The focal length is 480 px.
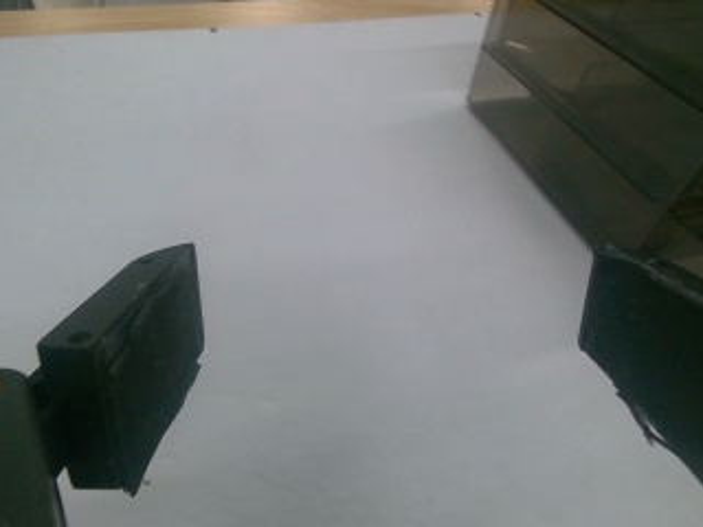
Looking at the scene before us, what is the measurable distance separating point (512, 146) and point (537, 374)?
12.8cm

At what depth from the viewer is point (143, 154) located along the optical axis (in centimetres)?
22.2

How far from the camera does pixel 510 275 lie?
0.189m

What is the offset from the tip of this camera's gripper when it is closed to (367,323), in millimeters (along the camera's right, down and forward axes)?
(-2, 19, 55)

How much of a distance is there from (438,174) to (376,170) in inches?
1.17

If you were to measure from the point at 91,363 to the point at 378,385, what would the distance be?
0.336ft

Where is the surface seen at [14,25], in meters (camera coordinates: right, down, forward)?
(-0.231, -0.164, 0.320)

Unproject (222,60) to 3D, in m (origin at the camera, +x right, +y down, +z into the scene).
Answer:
(-0.080, -0.126, 0.294)

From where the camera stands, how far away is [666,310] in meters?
0.077

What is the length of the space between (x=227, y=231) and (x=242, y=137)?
6.8 centimetres

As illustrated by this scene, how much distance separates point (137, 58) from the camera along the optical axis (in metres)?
0.286

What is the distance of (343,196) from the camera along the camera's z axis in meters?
0.214

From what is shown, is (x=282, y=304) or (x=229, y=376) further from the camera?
(x=282, y=304)

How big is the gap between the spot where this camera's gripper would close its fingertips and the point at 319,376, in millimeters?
55

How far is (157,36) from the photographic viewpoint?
310 mm

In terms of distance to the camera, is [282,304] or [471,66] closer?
[282,304]

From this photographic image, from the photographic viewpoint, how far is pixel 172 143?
0.756ft

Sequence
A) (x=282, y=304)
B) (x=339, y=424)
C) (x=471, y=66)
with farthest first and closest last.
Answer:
(x=471, y=66)
(x=282, y=304)
(x=339, y=424)

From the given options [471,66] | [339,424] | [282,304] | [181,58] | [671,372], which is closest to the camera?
[671,372]

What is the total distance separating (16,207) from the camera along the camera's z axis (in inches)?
7.56

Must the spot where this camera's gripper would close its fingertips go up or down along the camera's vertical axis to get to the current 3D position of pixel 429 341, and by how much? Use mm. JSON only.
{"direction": "down", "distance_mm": 25}

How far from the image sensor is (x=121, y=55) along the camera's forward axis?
288 millimetres

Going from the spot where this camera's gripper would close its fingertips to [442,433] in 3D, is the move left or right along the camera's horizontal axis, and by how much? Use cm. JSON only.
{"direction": "right", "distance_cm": 1.9}

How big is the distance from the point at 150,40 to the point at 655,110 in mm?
288

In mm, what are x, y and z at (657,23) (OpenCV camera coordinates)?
(101, -79, 158)

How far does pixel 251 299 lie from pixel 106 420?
106mm

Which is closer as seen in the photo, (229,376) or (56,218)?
(229,376)
